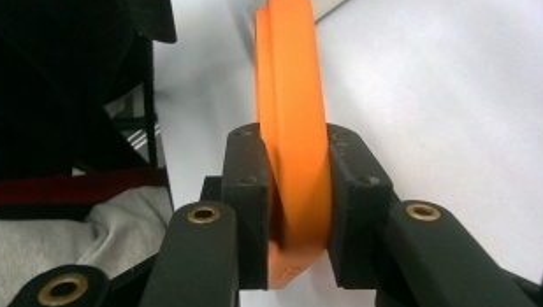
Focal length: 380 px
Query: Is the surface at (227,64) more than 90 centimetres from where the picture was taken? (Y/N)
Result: N
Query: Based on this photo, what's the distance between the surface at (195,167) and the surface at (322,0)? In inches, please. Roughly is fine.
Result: 7 inches
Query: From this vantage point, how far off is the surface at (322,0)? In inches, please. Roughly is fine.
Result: 12 inches.
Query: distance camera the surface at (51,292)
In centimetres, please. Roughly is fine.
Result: 6 centimetres, roughly.
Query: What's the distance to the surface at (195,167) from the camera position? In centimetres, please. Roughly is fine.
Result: The camera is 32 centimetres from the surface at (195,167).
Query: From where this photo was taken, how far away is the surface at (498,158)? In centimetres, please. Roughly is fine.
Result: Somewhere near 21 centimetres.
